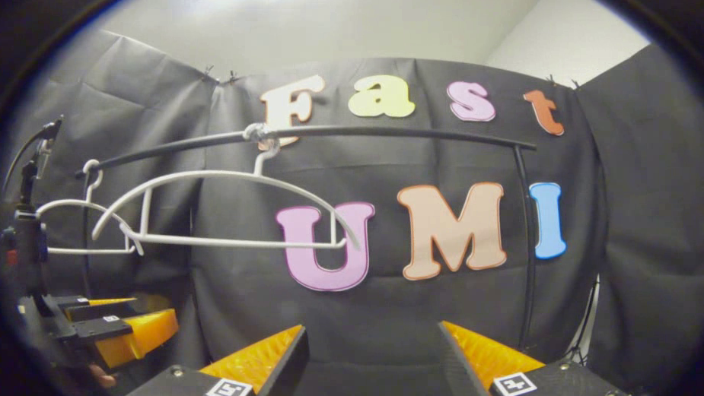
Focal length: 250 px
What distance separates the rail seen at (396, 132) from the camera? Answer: 365 mm
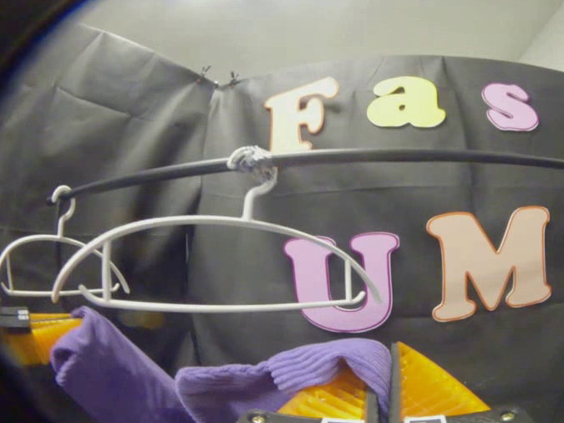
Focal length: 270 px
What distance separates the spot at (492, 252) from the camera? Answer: 474 mm
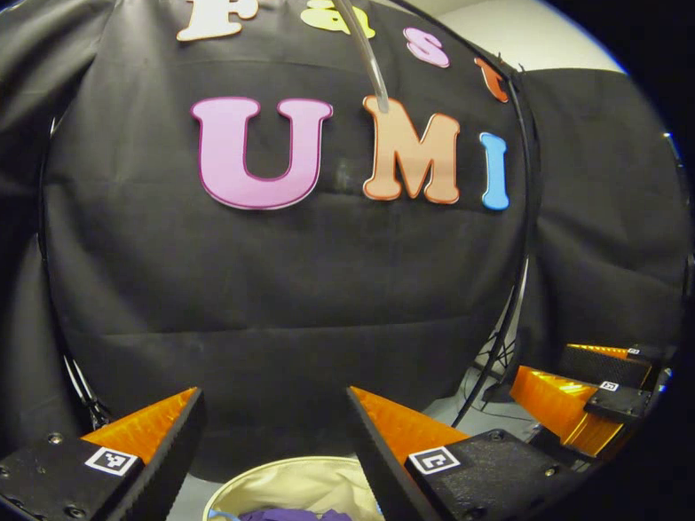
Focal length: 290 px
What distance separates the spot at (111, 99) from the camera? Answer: 341 mm
